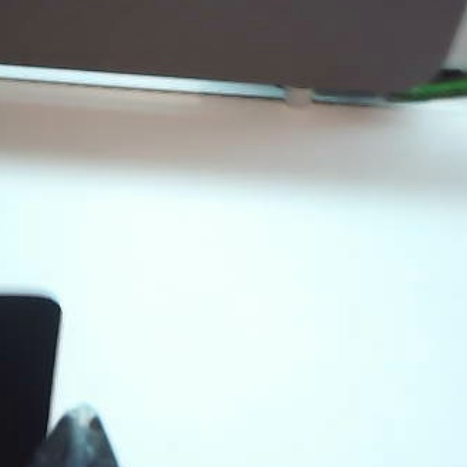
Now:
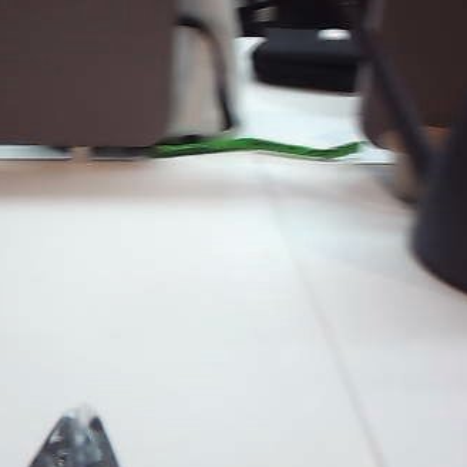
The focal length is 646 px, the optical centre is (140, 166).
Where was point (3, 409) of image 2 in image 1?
out of view
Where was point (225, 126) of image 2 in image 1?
out of view
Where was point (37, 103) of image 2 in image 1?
[260, 32]
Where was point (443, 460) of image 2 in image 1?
out of view
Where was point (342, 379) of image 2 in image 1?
out of view
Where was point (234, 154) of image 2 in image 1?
out of view
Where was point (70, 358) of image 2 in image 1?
out of view
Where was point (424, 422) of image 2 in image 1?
out of view
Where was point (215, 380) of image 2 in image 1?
out of view
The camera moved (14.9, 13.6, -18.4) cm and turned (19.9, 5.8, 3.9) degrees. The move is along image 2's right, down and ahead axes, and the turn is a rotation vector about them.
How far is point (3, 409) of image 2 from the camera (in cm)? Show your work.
In image 1: out of view, so can't triangulate
Depth by eye ≈ 37.3 cm
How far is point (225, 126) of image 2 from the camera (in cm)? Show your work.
In image 1: out of view, so can't triangulate
Depth by eye ≈ 77.0 cm
